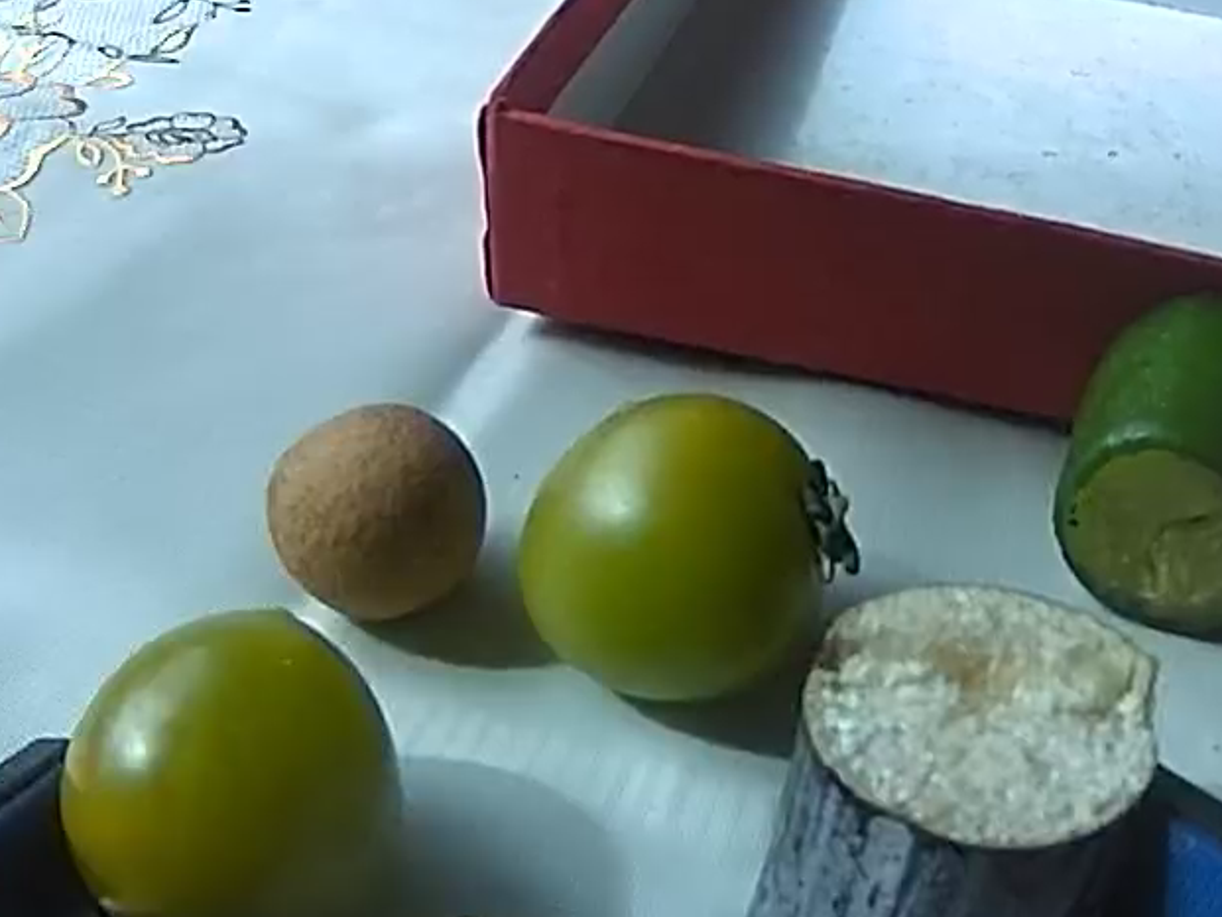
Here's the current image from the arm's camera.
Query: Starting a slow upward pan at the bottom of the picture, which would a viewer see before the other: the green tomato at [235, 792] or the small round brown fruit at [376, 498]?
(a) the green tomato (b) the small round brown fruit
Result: a
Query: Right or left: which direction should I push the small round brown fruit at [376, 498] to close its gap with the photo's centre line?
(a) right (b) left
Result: a
